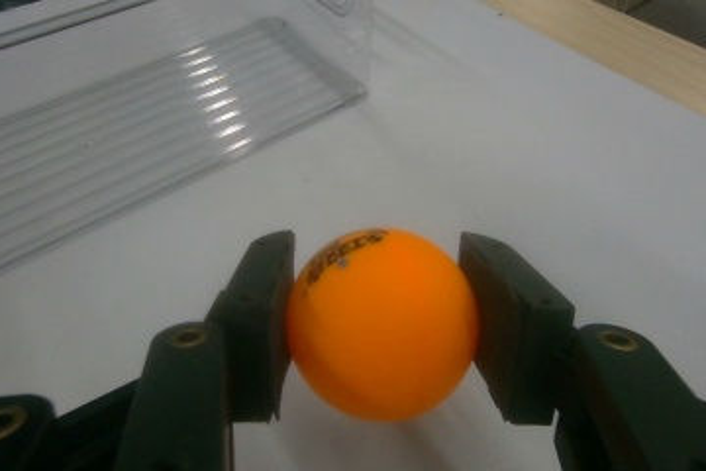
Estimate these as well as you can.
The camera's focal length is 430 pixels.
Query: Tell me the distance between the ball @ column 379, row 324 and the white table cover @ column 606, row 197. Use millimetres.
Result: 151
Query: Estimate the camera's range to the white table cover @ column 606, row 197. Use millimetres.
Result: 174
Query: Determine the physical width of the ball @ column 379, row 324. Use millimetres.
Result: 35
